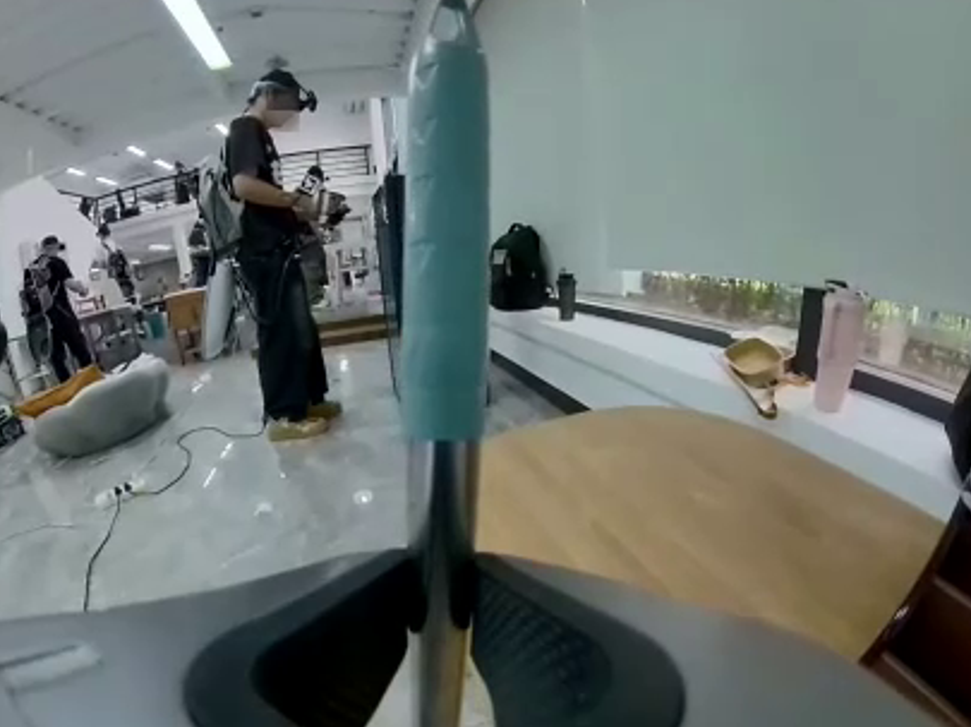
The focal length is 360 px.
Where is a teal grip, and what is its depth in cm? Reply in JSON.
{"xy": [444, 325], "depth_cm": 8.2}
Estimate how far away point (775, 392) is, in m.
0.644
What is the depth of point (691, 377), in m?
0.837
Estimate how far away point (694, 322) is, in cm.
111.4
